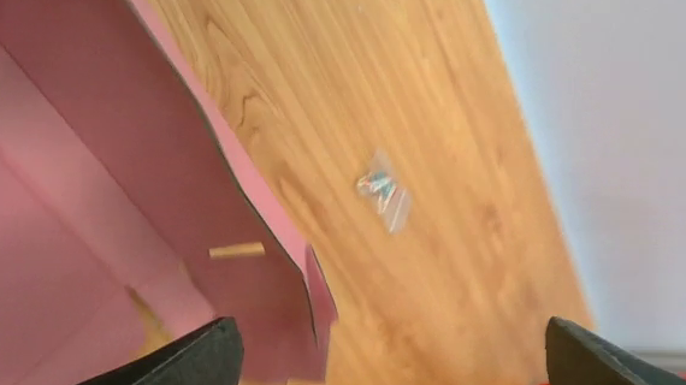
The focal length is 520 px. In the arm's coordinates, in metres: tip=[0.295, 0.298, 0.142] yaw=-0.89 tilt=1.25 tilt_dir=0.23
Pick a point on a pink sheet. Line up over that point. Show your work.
Pink sheet: pixel (74, 182)
Spot straight below the gripper: (156, 338)
Gap right in the picture ≈ -0.040 m
Gap up in the picture ≈ 0.061 m
Picture right, in the arm's axes = (cos(yaw), sin(yaw)) = (cos(-0.89), sin(-0.89)) = (0.629, -0.777)
Picture up, in the arm's axes = (-sin(yaw), cos(yaw)) = (0.777, 0.629)
Move = gap right · picture right + gap up · picture up = -0.040 · (0.629, -0.777) + 0.061 · (0.777, 0.629) = (0.022, 0.069) m
Target = tip + move = (0.295, 0.298) + (0.022, 0.069) = (0.317, 0.367) m
Length of the move = √(0.022² + 0.069²) = 0.072 m
Lined up before the move (within 0.02 m)? 0.072 ≥ 0.02, so no
